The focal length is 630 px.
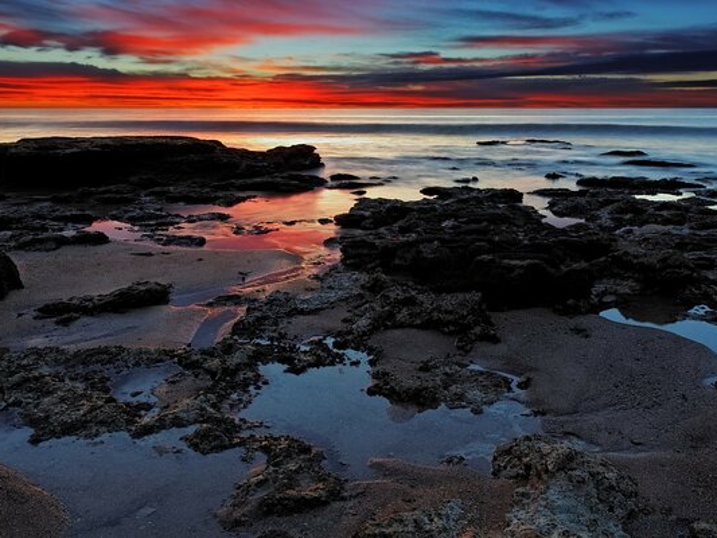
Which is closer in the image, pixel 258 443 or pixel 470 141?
pixel 258 443

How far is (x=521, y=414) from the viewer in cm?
663

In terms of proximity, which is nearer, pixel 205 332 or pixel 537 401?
pixel 537 401

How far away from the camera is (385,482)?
5381mm

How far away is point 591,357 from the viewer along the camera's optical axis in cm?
808

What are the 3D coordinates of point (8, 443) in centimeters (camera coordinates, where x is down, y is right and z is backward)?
(166, -333, -602)

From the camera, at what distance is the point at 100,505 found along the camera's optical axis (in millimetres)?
5135

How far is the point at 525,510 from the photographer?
474 centimetres

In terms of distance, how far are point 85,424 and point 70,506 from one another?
1.28m

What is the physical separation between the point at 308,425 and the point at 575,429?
270 centimetres

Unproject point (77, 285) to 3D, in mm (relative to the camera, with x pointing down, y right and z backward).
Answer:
(302, -5056, -11381)

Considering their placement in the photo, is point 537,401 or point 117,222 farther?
point 117,222

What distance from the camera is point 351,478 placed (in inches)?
216

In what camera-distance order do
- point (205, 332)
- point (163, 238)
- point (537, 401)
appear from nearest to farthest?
point (537, 401) < point (205, 332) < point (163, 238)

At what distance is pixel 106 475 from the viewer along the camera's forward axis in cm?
551

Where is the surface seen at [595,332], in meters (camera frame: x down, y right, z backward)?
(0.91, 3.38, -8.93)

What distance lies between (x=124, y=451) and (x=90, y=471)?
38 cm

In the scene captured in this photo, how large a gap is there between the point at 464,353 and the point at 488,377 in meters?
0.89

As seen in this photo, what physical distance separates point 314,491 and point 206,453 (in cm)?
127

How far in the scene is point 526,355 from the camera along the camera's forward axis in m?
8.17

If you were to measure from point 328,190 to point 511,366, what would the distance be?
1962 centimetres

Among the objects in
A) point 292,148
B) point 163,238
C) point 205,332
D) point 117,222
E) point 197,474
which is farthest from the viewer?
point 292,148

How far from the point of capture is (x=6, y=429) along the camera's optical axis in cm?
626
